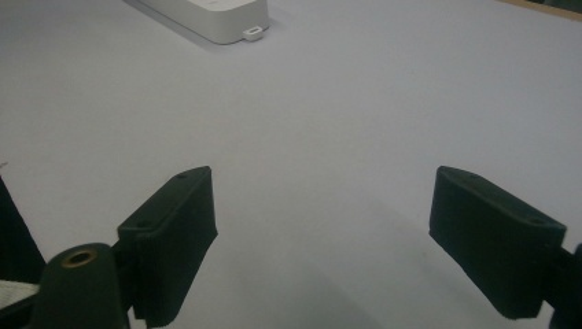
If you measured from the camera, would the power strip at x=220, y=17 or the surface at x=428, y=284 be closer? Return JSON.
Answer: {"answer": "surface at x=428, y=284"}
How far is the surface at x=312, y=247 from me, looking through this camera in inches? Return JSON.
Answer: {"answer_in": 5.7}
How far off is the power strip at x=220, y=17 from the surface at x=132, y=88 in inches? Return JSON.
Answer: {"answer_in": 3.9}
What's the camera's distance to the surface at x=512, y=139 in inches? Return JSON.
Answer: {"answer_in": 7.9}
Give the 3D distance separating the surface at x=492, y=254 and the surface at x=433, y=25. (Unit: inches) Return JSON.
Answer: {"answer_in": 12.7}
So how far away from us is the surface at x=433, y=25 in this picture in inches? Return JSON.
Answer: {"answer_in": 12.8}
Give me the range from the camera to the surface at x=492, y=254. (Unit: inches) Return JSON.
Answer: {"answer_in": 2.9}
